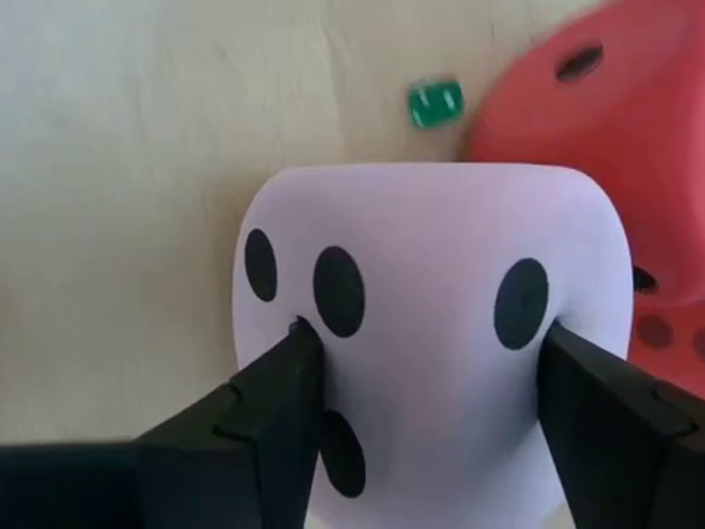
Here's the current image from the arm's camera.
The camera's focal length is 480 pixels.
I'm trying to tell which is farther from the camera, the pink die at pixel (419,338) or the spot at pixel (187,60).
the spot at pixel (187,60)
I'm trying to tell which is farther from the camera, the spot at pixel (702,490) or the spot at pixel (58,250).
the spot at pixel (58,250)
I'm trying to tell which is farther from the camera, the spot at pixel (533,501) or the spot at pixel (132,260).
the spot at pixel (132,260)
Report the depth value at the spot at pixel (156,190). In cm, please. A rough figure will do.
12 centimeters
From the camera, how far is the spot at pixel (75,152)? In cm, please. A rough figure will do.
11 centimeters
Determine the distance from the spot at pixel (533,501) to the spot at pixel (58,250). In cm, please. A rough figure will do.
12 centimeters
